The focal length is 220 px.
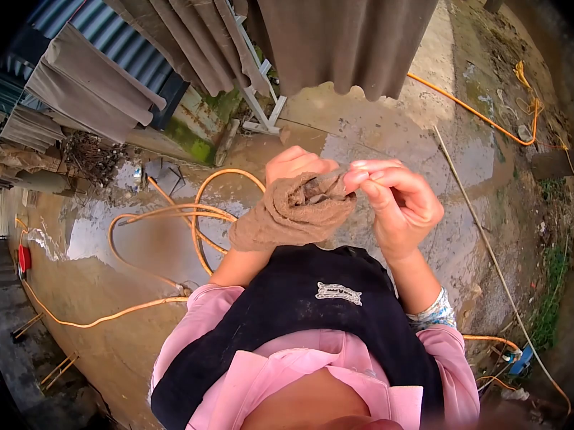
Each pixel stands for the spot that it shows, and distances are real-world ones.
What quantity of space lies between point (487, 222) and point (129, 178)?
3.039 m

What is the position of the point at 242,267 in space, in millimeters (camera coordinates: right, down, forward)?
(-71, 84, 339)

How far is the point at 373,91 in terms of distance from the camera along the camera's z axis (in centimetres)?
50.9

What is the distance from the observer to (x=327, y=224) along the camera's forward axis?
0.599 feet

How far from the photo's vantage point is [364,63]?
1.466 ft

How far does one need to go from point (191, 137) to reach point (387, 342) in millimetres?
1255

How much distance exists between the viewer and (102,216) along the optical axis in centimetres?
152.9

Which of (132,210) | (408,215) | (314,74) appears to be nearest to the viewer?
(408,215)

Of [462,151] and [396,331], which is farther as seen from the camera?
[462,151]

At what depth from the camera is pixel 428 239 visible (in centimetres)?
129.2

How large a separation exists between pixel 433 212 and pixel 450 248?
1.565 m

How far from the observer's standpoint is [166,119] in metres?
0.778

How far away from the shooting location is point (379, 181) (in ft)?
0.541

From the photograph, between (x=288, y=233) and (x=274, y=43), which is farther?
(x=274, y=43)

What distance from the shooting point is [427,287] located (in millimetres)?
254

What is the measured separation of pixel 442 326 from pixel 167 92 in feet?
3.774

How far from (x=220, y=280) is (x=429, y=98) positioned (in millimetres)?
1916

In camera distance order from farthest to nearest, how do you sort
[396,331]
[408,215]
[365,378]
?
1. [396,331]
2. [408,215]
3. [365,378]

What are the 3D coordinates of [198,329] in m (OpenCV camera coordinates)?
(-0.107, 0.134, 0.219)

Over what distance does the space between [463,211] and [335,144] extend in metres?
1.115

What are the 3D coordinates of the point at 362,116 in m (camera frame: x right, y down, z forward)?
(0.529, -0.710, 1.402)

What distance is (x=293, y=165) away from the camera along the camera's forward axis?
233mm

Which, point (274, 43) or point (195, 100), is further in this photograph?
point (195, 100)
